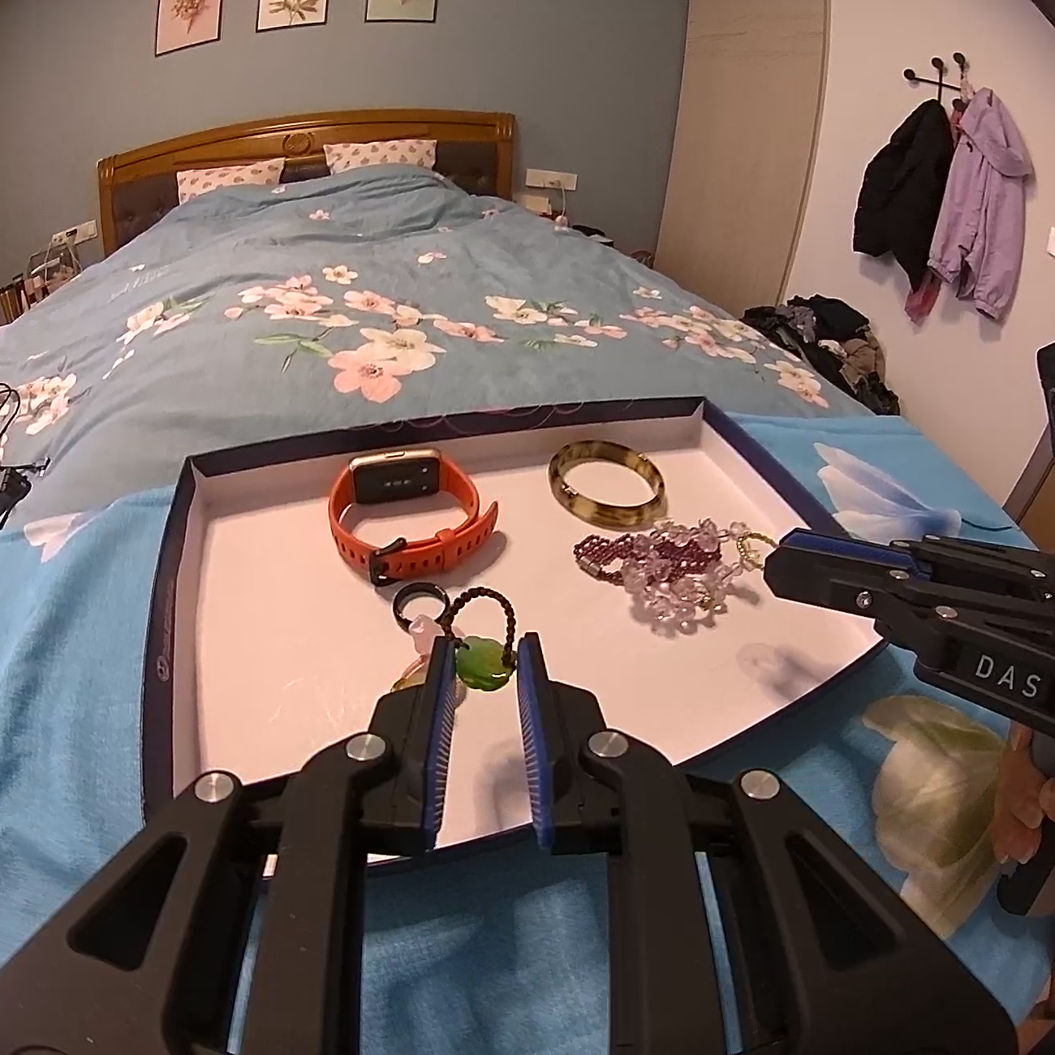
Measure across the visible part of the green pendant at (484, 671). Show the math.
True span ≈ 1.4 cm
Edge pixels: (484, 638), (484, 691)
Span in pixels = 691 − 638 = 53 px
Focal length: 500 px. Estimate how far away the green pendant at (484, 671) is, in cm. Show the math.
Distance from the camera = focal length × true span ÷ span in pixels = 500 × 1.4 ÷ 53 = 13.2 cm
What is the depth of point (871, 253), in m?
1.063
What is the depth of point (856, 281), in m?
1.224
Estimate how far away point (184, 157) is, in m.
1.326
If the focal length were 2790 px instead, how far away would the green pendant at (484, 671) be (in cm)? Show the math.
Distance from the camera = focal length × true span ÷ span in pixels = 2790 × 1.4 ÷ 53 = 73.7 cm
